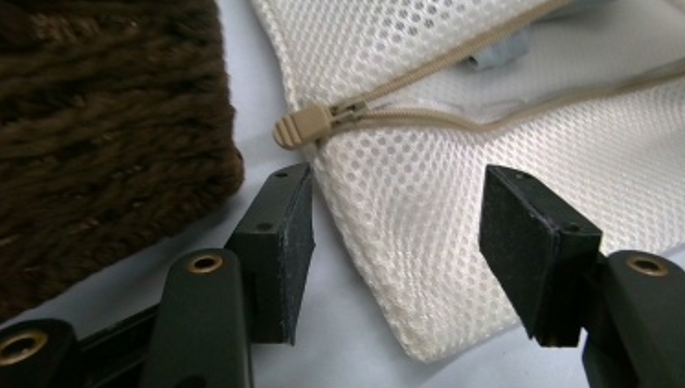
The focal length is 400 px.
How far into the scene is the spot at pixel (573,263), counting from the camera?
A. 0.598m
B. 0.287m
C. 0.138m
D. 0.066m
D.

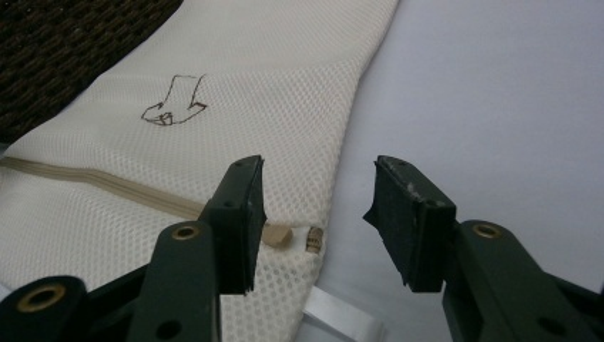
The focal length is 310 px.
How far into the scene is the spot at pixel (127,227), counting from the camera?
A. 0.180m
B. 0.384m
A.

